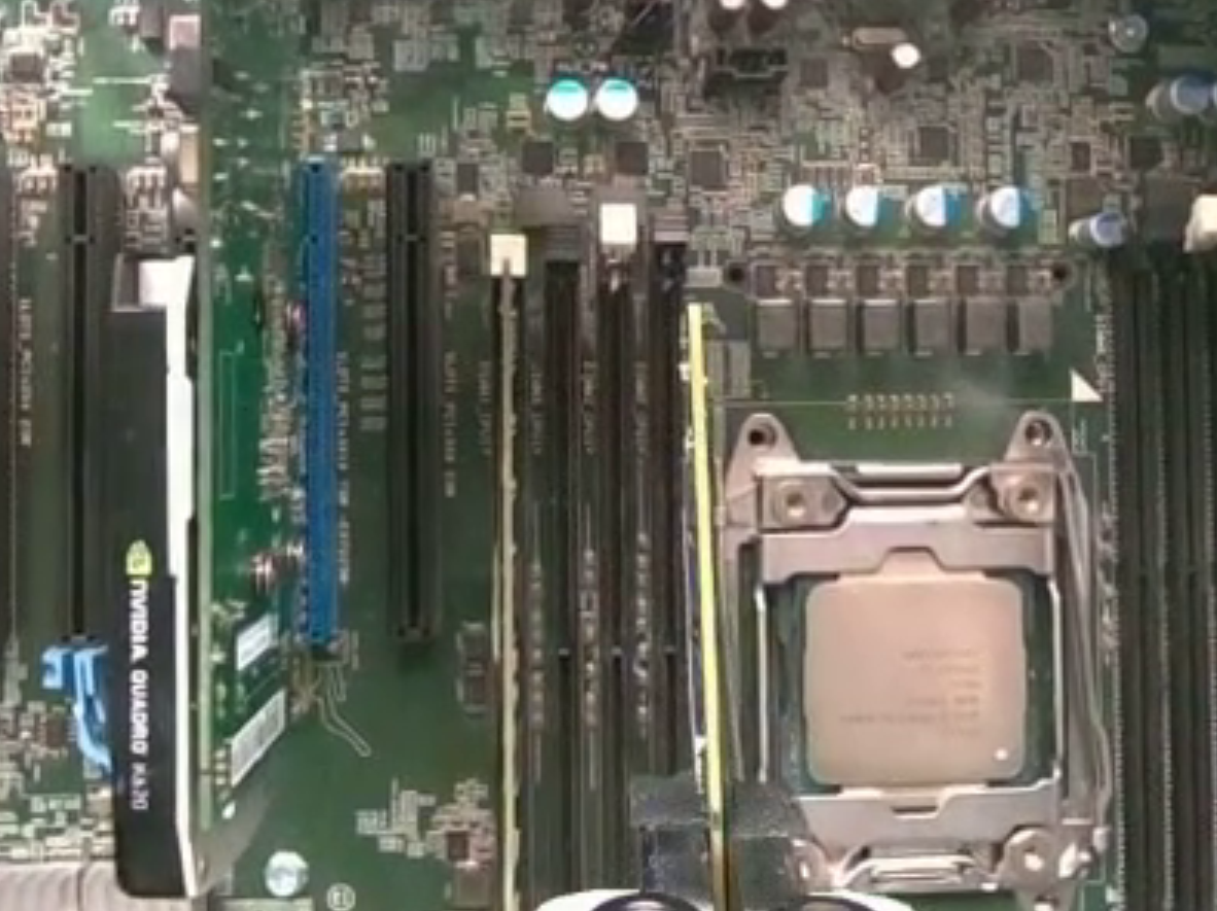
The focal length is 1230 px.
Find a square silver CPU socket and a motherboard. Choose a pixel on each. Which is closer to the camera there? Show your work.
Square silver CPU socket: at (918, 665), depth ≈ 23.6 cm
Motherboard: at (223, 347), depth ≈ 17.4 cm
Compare the depths: 17.4 < 23.6
Closer: motherboard
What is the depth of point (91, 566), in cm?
23.0
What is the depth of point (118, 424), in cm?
16.7
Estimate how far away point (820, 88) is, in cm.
24.6
